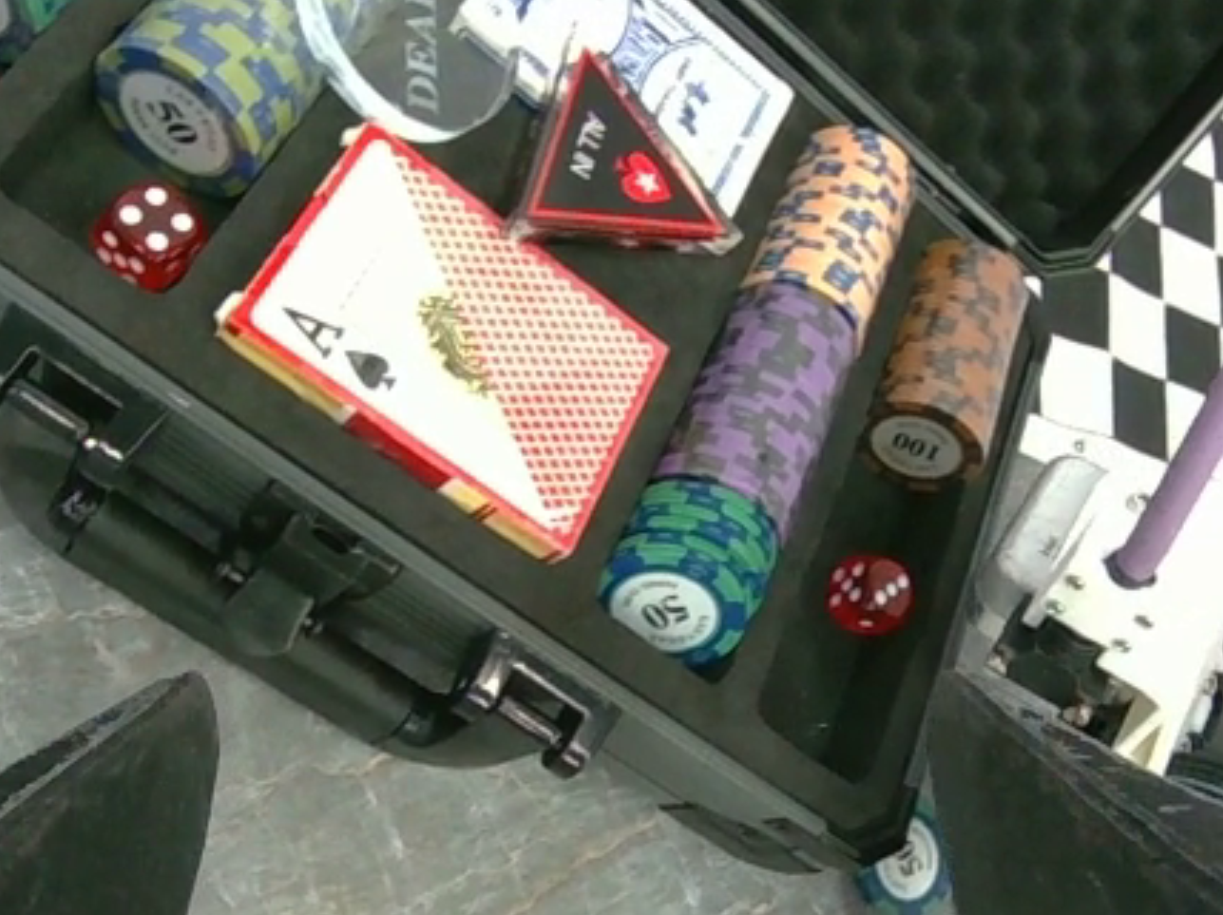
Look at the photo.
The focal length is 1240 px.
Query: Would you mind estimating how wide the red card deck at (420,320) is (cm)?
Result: 8.9 cm
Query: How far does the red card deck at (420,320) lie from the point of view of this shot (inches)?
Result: 10.9 in
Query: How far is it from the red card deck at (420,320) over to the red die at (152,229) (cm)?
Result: 6.0 cm
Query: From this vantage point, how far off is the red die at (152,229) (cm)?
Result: 26.4 cm
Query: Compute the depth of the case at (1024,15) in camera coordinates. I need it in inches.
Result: 15.8 in
